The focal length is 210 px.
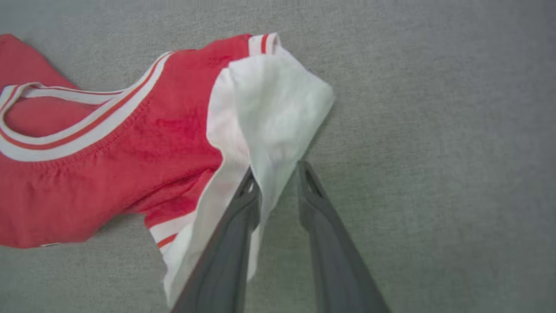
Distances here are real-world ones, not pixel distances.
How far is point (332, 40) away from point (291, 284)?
16.8 centimetres

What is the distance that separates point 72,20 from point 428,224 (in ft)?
1.23

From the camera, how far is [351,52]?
0.15m

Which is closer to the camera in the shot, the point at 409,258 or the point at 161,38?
the point at 409,258

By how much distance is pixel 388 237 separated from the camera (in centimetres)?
12.4

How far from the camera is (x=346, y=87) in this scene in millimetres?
144

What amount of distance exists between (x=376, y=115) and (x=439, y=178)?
0.05 metres

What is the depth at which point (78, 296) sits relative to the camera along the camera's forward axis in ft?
0.49

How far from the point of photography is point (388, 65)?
143 millimetres

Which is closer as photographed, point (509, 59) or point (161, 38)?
point (509, 59)

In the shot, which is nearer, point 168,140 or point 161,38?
point 168,140

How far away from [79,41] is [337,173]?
0.28 metres

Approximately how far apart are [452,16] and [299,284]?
212 millimetres

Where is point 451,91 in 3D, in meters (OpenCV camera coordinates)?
(0.114, -0.042, 0.134)

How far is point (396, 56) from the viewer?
0.471ft

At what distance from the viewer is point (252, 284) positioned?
13.2 cm

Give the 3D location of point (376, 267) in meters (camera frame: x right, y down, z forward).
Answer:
(0.058, 0.066, 0.122)

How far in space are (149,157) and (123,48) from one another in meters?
0.13

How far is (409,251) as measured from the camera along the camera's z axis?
0.12 m

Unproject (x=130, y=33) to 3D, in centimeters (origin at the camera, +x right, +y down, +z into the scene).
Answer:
(-13.5, -11.2, 18.8)

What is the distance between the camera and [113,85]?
176 millimetres
